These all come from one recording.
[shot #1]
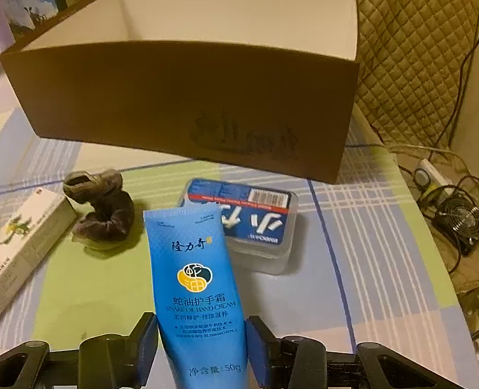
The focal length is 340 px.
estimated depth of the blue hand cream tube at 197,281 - 128 millimetres
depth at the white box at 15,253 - 239 millimetres
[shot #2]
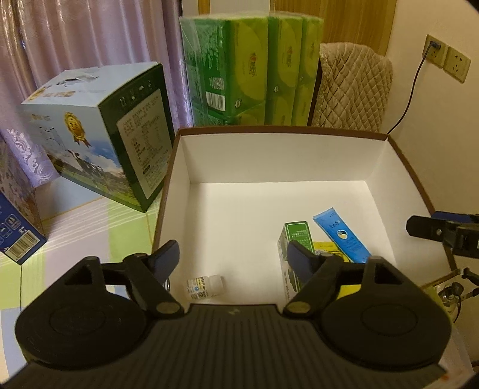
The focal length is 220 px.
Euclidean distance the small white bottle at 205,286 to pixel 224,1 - 745 millimetres
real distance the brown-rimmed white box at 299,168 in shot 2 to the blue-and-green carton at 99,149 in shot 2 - 329 millimetres
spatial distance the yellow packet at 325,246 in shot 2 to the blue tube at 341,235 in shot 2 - 37 millimetres
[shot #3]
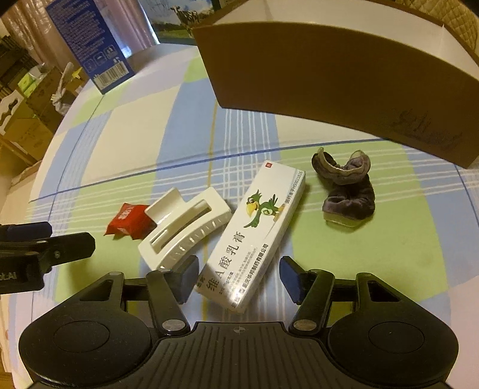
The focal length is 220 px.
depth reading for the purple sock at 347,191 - 183 millimetres
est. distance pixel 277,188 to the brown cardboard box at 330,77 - 129 millimetres
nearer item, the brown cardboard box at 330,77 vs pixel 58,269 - the brown cardboard box at 330,77
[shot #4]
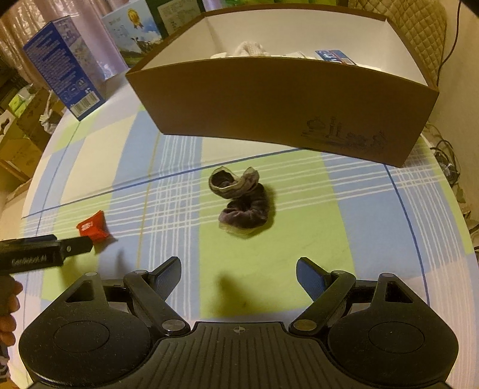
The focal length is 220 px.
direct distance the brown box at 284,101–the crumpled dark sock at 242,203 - 117 millimetres
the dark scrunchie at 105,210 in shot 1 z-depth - 274 millimetres
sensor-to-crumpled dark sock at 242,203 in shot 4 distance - 231 millimetres
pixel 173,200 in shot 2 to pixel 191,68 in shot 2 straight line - 196 millimetres
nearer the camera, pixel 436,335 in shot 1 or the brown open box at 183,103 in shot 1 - pixel 436,335 in shot 1
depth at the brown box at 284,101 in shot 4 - 213 millimetres
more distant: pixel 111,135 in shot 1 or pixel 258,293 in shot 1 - pixel 111,135 in shot 1
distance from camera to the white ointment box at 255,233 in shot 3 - 176 millimetres
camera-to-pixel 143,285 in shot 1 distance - 252 millimetres
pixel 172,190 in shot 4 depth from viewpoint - 287 millimetres
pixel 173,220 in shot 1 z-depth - 140 millimetres
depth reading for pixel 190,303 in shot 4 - 215 millimetres
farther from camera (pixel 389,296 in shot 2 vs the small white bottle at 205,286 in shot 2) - the small white bottle at 205,286 in shot 2
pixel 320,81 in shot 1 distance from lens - 241 millimetres
